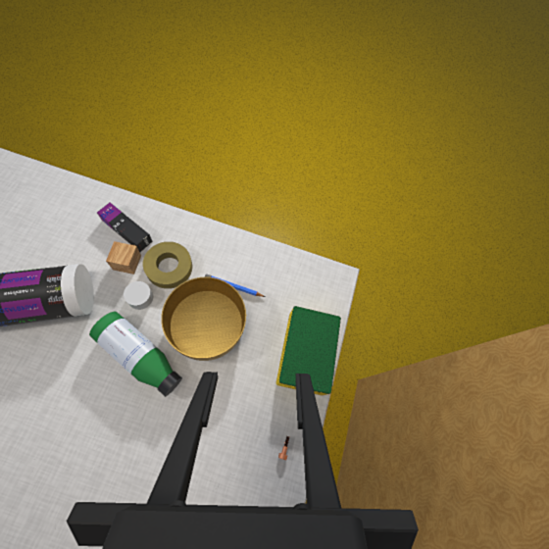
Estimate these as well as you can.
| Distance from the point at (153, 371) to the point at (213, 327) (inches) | 3.9 inches |
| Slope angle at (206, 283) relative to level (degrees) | 86° |
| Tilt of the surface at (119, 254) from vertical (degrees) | 90° |
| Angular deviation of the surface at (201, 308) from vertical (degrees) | 90° |
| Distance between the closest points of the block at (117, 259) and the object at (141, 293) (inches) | 0.8 inches |
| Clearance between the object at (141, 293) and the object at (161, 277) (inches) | 0.4 inches |
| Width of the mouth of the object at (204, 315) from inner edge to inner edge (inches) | 4.2 inches |
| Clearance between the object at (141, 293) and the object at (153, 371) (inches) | 0.7 inches |
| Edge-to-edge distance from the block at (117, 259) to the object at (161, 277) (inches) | 0.4 inches |
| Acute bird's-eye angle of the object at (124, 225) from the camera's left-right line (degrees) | 38° |
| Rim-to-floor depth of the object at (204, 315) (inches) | 1.7 inches |
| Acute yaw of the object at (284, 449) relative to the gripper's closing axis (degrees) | 74° |
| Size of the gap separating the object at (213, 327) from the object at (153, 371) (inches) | 0.6 inches |
